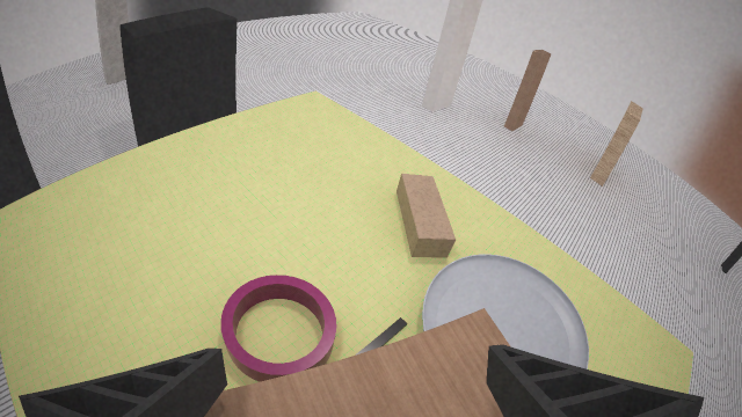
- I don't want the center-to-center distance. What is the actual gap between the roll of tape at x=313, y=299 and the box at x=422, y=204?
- About 4.6 in.
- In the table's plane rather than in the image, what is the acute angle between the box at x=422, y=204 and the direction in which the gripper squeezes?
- About 85°.
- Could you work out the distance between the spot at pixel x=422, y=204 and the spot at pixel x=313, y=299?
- About 6.9 in.
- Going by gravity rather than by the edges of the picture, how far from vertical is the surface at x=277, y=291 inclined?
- About 0°.
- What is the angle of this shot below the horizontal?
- About 41°.
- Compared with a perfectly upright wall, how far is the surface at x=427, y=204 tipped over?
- About 90°.
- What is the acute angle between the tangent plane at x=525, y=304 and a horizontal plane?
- About 0°.
